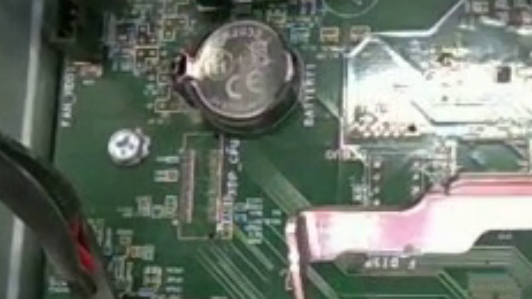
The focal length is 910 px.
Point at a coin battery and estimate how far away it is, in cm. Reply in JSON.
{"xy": [236, 77], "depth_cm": 17.9}
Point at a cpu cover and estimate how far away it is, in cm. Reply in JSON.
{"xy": [523, 208], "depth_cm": 11.4}
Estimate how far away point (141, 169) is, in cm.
18.3
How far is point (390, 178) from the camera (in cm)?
17.7
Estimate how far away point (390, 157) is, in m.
0.18
